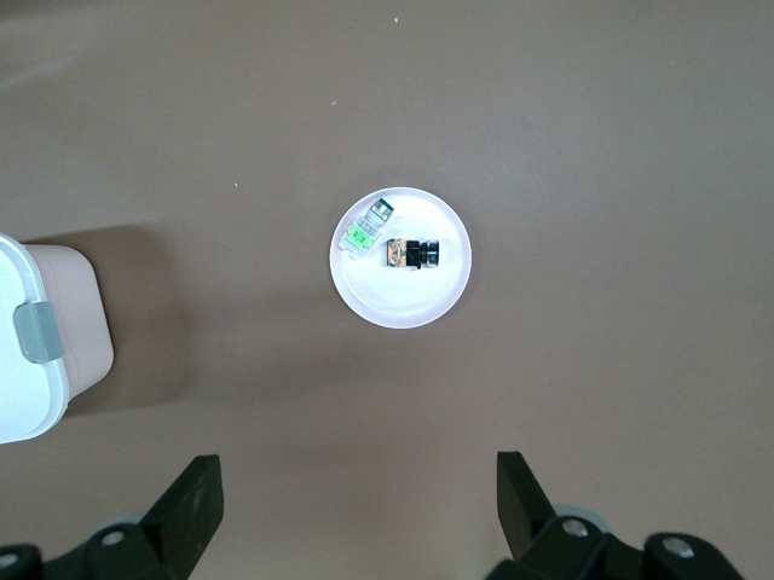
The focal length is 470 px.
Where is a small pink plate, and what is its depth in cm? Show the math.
Position in the image: (411, 318)
Endpoints: (329, 258), (472, 258)
Span in pixels = 472 - 329 = 143 px
Real span ≈ 18.6 cm
Depth = focal length * real span / span in pixels = 470 * 18.6 / 143 = 61.1 cm
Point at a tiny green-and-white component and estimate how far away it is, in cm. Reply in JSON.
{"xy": [364, 227], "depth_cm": 59.4}
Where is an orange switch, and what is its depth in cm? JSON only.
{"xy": [411, 254], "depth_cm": 60.1}
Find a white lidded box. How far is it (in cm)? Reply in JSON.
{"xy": [38, 349], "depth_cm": 49.6}
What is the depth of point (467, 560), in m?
0.684
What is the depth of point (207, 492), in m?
0.139
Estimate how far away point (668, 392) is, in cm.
63.5
